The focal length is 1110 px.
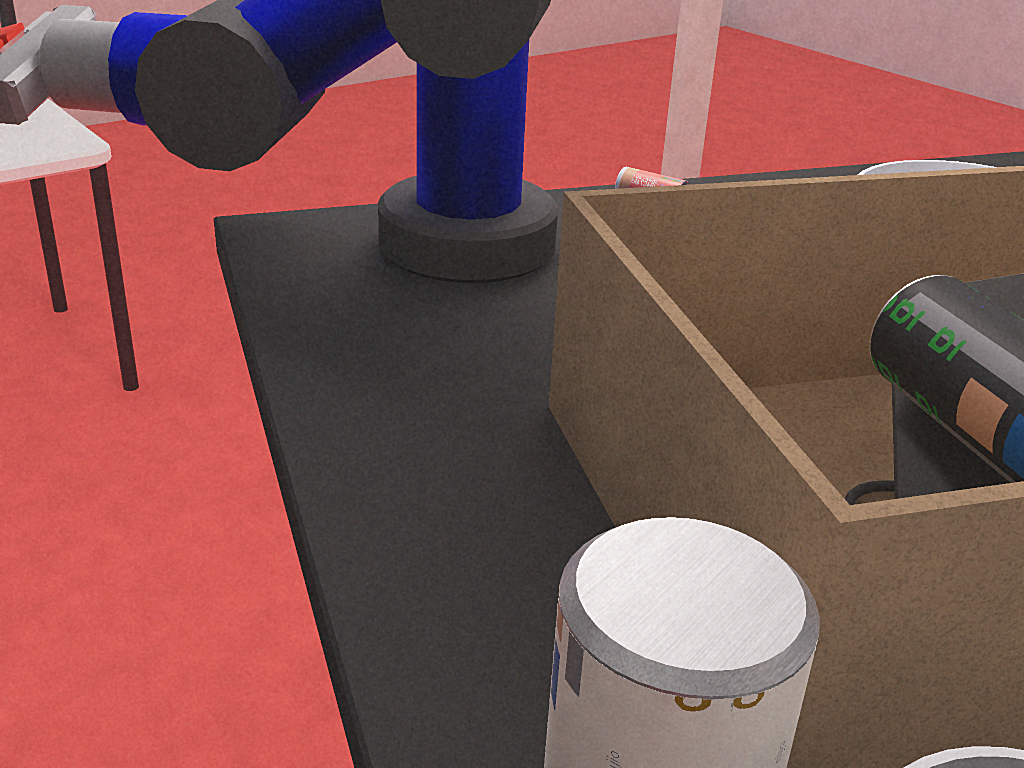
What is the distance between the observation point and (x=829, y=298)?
59.1cm

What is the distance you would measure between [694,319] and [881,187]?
4.52 inches

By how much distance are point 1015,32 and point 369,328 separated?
3901 mm

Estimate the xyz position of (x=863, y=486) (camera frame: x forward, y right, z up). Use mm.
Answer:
(523, 165, -48)

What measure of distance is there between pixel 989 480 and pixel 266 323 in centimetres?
40.0

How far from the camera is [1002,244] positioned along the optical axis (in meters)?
0.603

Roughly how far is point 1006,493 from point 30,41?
2.167 feet

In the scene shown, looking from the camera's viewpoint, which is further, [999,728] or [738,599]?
[999,728]

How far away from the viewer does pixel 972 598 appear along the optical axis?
344 millimetres

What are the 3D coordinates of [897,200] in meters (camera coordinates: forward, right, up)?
(0.571, 0.198, 0.094)

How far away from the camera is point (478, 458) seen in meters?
0.543

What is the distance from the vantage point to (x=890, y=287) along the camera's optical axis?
1.962ft

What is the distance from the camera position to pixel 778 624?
272mm

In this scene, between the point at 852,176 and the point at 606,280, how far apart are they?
166 mm

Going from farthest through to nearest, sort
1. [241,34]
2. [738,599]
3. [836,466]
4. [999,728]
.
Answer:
1. [241,34]
2. [836,466]
3. [999,728]
4. [738,599]

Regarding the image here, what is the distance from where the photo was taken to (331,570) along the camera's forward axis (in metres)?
0.467

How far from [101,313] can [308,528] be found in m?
1.983

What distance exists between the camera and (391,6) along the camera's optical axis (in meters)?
0.639

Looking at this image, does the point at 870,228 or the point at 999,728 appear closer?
the point at 999,728

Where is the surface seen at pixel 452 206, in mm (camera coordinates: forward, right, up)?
(711, -38, 114)

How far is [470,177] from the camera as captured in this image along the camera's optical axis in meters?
0.700

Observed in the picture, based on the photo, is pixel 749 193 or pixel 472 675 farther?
pixel 749 193

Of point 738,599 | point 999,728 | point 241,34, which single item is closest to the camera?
point 738,599
